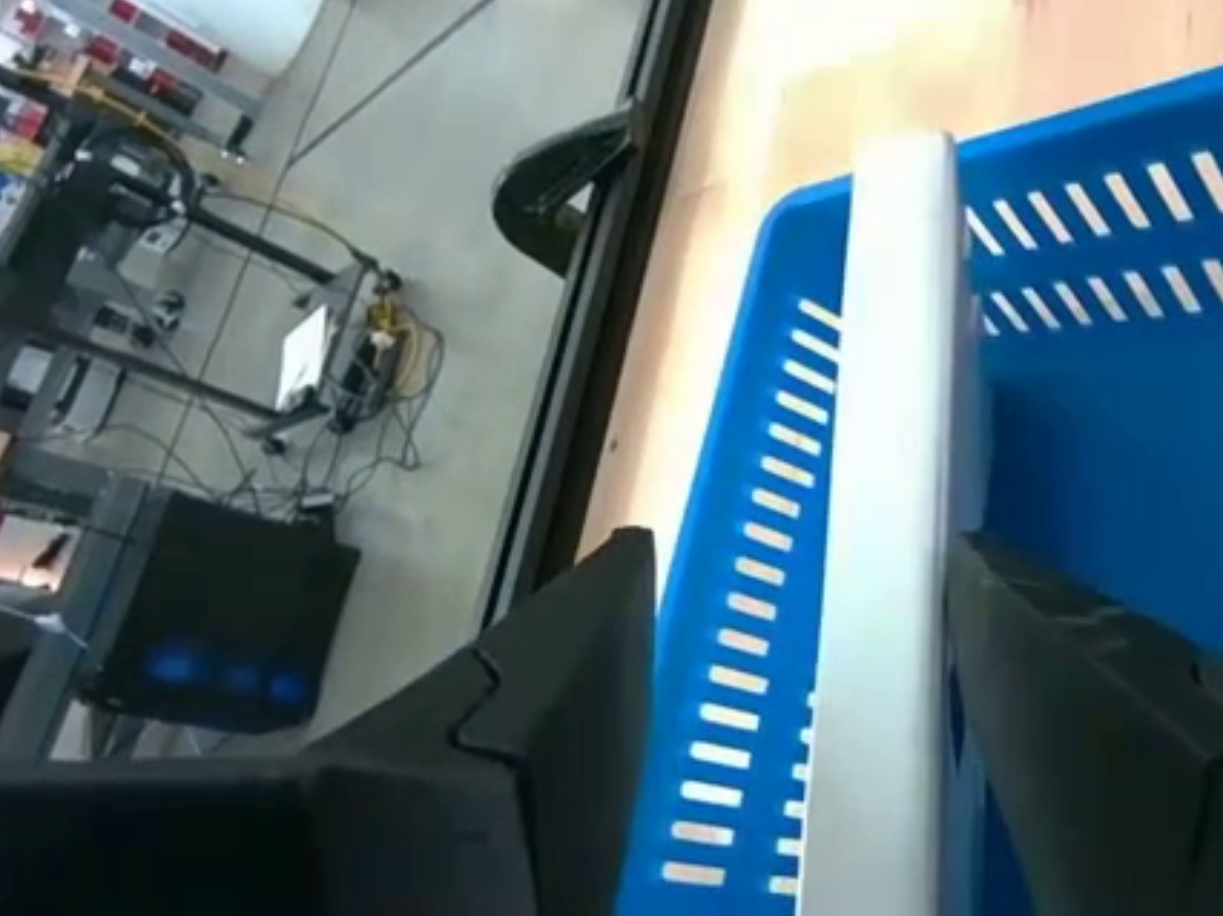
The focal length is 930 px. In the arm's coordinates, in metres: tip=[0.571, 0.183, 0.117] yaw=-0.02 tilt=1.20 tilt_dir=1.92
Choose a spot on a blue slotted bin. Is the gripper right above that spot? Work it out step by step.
Blue slotted bin: at (1172, 429)
Where the gripper would land: (845, 594)
Error right in the image ≈ 0.027 m
Error up in the image ≈ 0.055 m
Image right, in the arm's axes = (cos(yaw), sin(yaw)) = (cos(-0.02), sin(-0.02)) = (1.000, -0.020)
Image up, in the arm's axes = (-sin(yaw), cos(yaw)) = (0.020, 1.000)
Move = error right · image right + error up · image up = 0.027 · (1.000, -0.020) + 0.055 · (0.020, 1.000) = (0.028, 0.054) m
Goal = tip + move = (0.571, 0.183) + (0.028, 0.054) = (0.599, 0.237) m
Length of the move = √(0.028² + 0.054²) = 0.061 m
Lined up (within 0.02 m)? 0.061 ≥ 0.02, so no
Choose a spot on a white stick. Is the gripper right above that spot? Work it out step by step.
White stick: at (900, 486)
Where the gripper would land: (845, 594)
Error right in the image ≈ 0.010 m
Error up in the image ≈ 0.012 m
Image right, in the arm's axes = (cos(yaw), sin(yaw)) = (cos(-0.02), sin(-0.02)) = (1.000, -0.020)
Image up, in the arm's axes = (-sin(yaw), cos(yaw)) = (0.020, 1.000)
Move = error right · image right + error up · image up = 0.010 · (1.000, -0.020) + 0.012 · (0.020, 1.000) = (0.010, 0.012) m
Goal = tip + move = (0.571, 0.183) + (0.010, 0.012) = (0.581, 0.195) m
Length of the move = √(0.010² + 0.012²) = 0.016 m
Lined up (within 0.02 m)? 0.016 < 0.02, so yes
